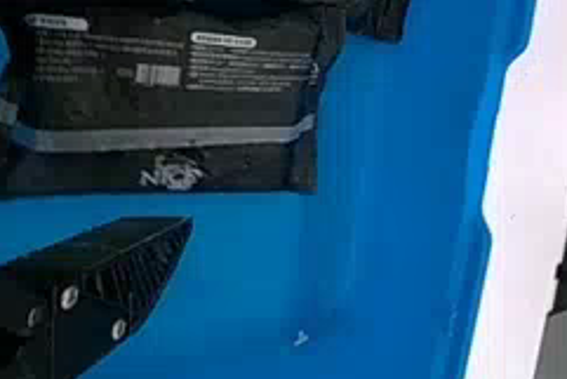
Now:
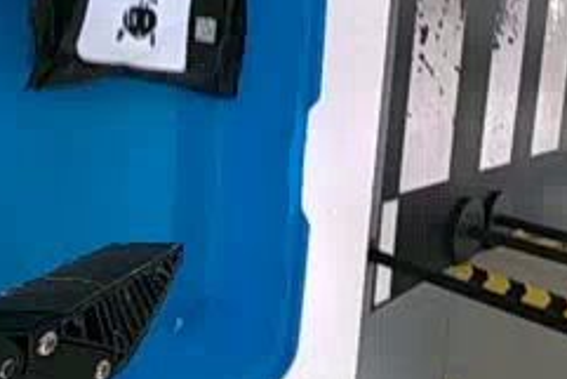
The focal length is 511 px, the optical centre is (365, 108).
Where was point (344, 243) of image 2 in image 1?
[533, 257]
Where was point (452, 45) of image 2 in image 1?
out of view
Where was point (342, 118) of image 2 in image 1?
[542, 92]
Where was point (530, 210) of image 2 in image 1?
out of view
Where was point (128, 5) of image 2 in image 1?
out of view
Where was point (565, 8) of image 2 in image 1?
out of view
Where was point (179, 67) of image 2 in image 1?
out of view
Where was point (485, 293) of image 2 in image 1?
out of view
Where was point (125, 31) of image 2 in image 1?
out of view
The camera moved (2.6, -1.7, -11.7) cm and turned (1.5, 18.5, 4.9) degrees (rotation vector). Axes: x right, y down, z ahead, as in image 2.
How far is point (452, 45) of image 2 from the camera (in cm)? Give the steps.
Same point in image 1: out of view, so can't triangulate
Depth by eye ≈ 220.7 cm
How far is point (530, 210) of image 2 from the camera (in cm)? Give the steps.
Same point in image 1: out of view, so can't triangulate
Depth by eye ≈ 334.2 cm
